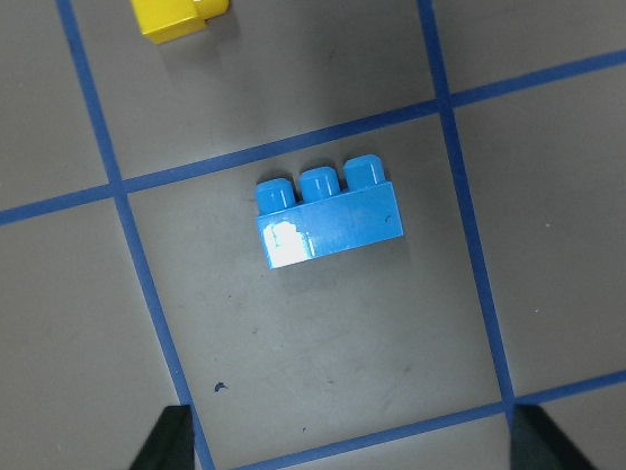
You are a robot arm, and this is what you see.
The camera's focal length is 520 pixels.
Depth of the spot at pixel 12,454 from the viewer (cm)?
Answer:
41.7 cm.
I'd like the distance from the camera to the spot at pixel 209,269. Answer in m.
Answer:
0.390 m.
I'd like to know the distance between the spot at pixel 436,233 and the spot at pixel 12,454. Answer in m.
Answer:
0.375 m.
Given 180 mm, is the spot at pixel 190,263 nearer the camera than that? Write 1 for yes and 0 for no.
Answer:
0
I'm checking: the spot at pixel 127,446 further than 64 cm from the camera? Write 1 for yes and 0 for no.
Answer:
0
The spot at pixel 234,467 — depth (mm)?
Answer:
419 mm.
